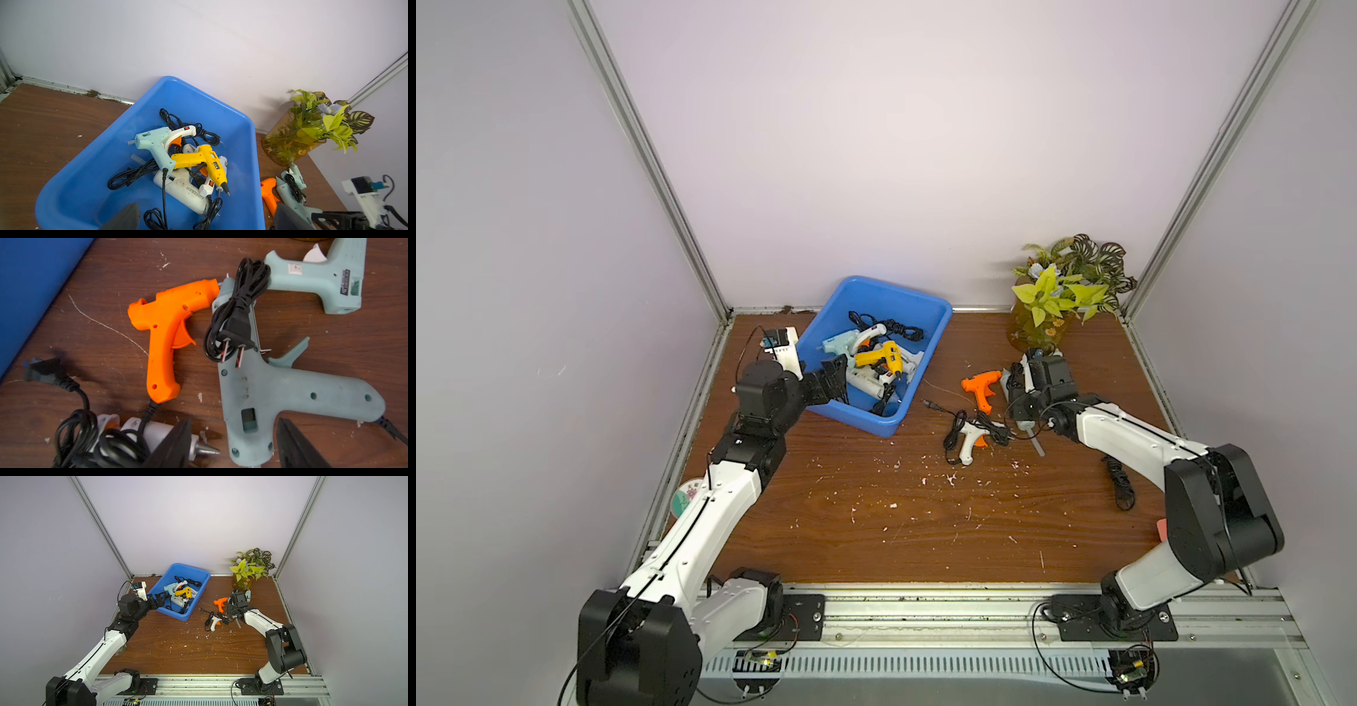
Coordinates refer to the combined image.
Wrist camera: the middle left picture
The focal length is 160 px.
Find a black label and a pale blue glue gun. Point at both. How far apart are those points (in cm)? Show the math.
Black label: pixel (345, 282), depth ≈ 17.4 cm
Pale blue glue gun: pixel (321, 278), depth ≈ 17.2 cm
Offset across the image ≈ 2.8 cm
Depth offset = 17.4 − 17.2 = 0.2 cm
Total distance = √(offset across the image² + depth offset²) = √(2.8² + 0.2²) = 2.8 cm
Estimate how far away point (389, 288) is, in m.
0.199
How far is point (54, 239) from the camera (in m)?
0.177
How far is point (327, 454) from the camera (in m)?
0.160
